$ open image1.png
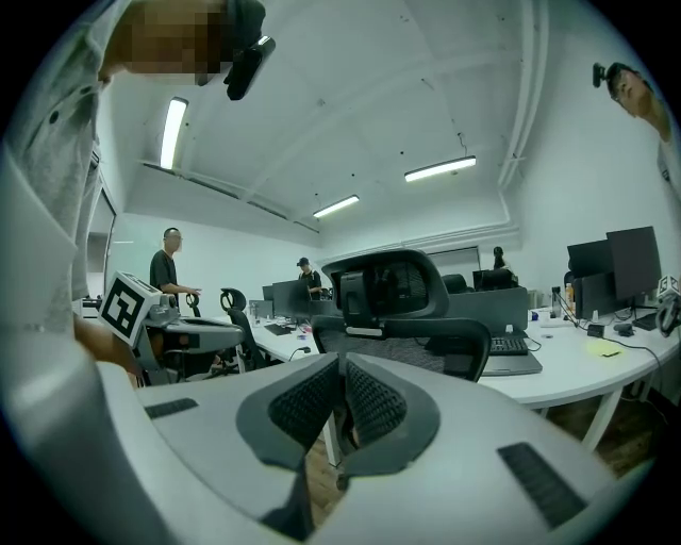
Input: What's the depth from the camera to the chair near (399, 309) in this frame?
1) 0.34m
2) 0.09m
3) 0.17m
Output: 1
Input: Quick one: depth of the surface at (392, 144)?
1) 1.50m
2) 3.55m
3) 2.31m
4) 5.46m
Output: 3
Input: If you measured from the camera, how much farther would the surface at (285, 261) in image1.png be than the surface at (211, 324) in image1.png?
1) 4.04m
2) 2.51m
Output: 1
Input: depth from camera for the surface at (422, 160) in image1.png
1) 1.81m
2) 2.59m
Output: 2
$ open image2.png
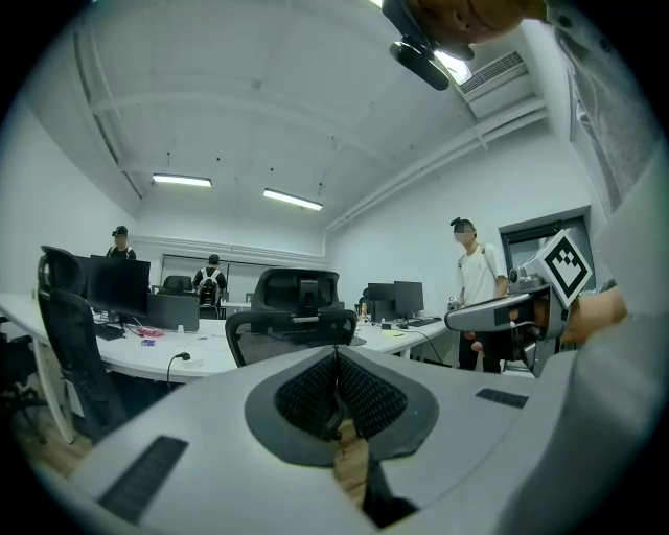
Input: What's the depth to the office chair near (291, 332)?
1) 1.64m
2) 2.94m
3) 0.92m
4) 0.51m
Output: 4
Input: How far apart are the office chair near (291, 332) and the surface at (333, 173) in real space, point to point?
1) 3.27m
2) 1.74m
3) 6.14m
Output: 1
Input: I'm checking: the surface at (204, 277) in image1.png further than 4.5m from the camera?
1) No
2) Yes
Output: 1
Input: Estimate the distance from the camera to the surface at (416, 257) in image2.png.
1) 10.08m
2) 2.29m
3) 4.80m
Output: 2
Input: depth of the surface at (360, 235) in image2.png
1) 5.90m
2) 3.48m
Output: 2
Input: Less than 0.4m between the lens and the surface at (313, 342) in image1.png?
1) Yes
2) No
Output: 2
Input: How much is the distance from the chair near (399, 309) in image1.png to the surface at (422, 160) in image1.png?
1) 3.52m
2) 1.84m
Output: 1
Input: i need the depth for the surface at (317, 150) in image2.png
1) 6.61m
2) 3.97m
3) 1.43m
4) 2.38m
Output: 4
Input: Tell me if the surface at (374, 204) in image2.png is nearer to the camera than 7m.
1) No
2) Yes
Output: 2
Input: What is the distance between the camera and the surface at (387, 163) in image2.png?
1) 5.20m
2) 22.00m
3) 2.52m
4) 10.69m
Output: 3
